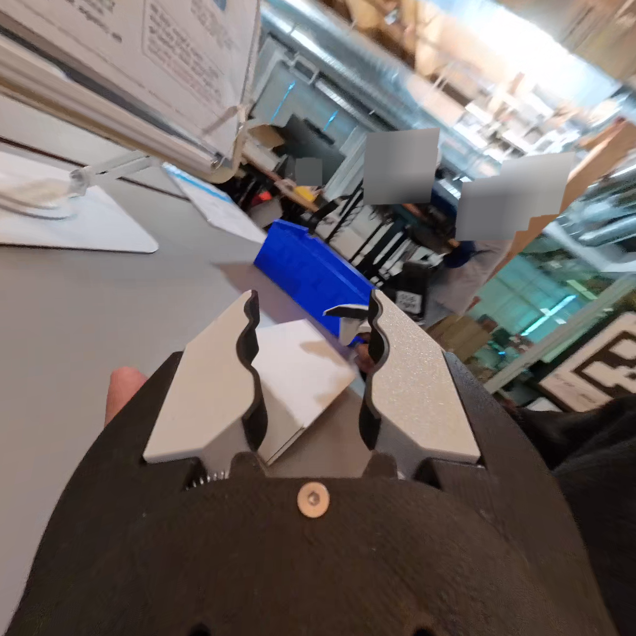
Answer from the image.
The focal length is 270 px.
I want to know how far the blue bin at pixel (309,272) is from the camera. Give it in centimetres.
52.4 centimetres
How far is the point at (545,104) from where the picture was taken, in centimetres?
249.6 centimetres
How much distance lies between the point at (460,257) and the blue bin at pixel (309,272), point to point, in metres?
1.555 metres
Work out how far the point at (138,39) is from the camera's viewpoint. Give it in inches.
8.2 inches
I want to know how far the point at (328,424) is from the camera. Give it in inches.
12.6 inches
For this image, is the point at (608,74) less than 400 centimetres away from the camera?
yes
